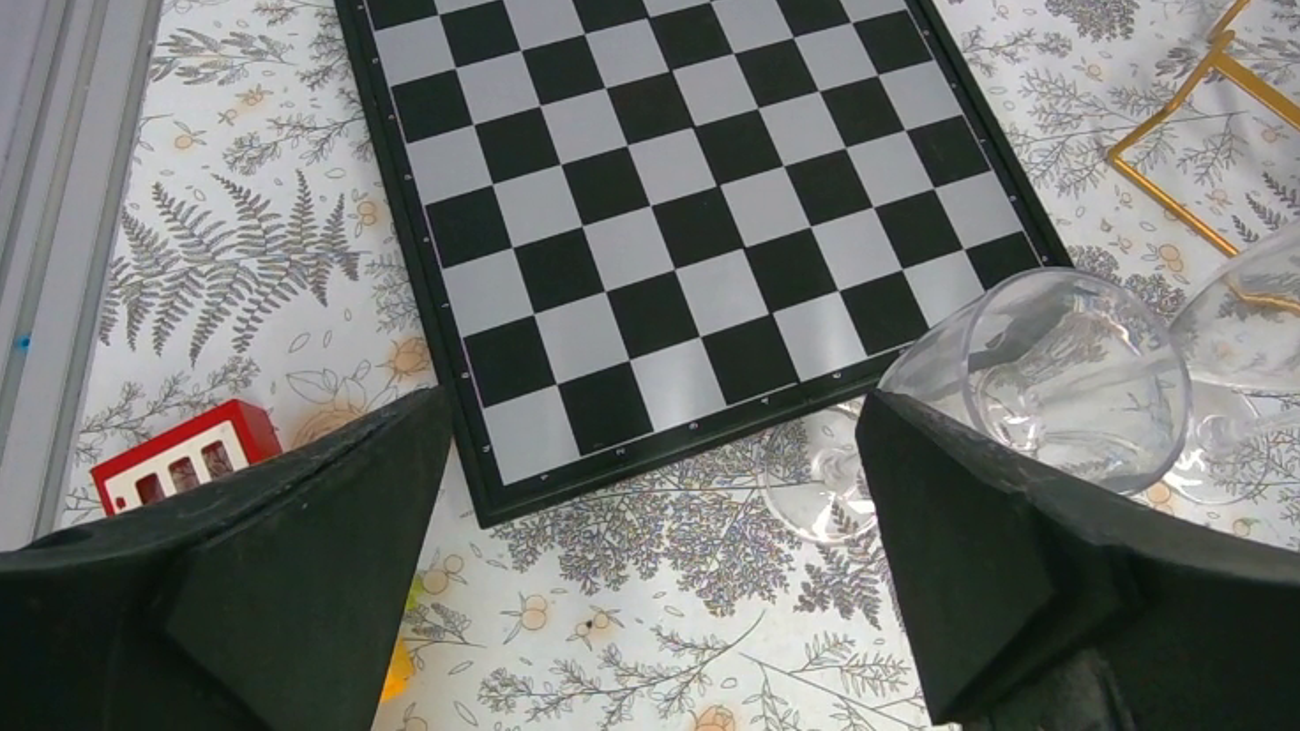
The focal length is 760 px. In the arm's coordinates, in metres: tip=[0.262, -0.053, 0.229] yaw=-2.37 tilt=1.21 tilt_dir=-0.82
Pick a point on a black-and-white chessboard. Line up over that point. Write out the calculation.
Black-and-white chessboard: pixel (705, 188)
Where the gripper would land: (623, 507)
Error right in the picture ≈ 0.038 m
Error up in the picture ≈ 0.155 m
Picture right, in the arm's axes = (cos(yaw), sin(yaw)) = (cos(-2.37), sin(-2.37)) = (-0.717, -0.697)
Picture up, in the arm's axes = (-sin(yaw), cos(yaw)) = (0.697, -0.717)
Move = error right × picture right + error up × picture up = 0.038 × (-0.717, -0.697) + 0.155 × (0.697, -0.717) = (0.081, -0.138) m
New position = tip + move = (0.262, -0.053) + (0.081, -0.138) = (0.343, -0.191) m
Length of the move = √(0.081² + (-0.138)²) = 0.160 m
Lined up before moving (within 0.02 m)? 0.160 ≥ 0.02, so no
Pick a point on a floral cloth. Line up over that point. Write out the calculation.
Floral cloth: pixel (638, 611)
Where the gripper would land: (623, 507)
Error right in the picture ≈ 0.008 m
Error up in the picture ≈ -0.046 m
Picture right, in the arm's axes = (cos(yaw), sin(yaw)) = (cos(-2.37), sin(-2.37)) = (-0.717, -0.697)
Picture up, in the arm's axes = (-sin(yaw), cos(yaw)) = (0.697, -0.717)
Move = error right × picture right + error up × picture up = 0.008 × (-0.717, -0.697) + (-0.046) × (0.697, -0.717) = (-0.038, 0.027) m
New position = tip + move = (0.262, -0.053) + (-0.038, 0.027) = (0.224, -0.026) m
Length of the move = √((-0.038)² + 0.027²) = 0.047 m
Lined up before moving (within 0.02 m)? 0.047 ≥ 0.02, so no
